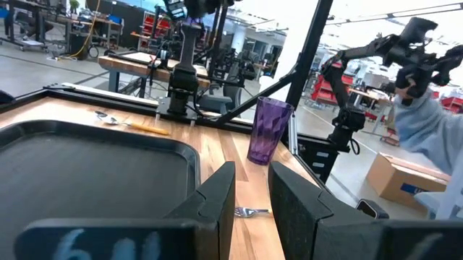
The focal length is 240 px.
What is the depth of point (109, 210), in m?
0.32
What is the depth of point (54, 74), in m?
3.58
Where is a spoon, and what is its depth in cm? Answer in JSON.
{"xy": [108, 119], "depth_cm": 62.3}
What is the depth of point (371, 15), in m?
4.45
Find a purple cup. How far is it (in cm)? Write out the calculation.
Location: (273, 110)
Endpoints: (252, 128), (281, 136)
Apparent size = √((281 - 252)² + (136 - 128)²) = 30 px
Actual size ≈ 7.4 cm
Distance from the camera = focal length × actual size / apparent size = 240 × 7.4 / 30 = 59.2 cm
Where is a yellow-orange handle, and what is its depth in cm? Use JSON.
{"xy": [155, 130], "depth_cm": 62.1}
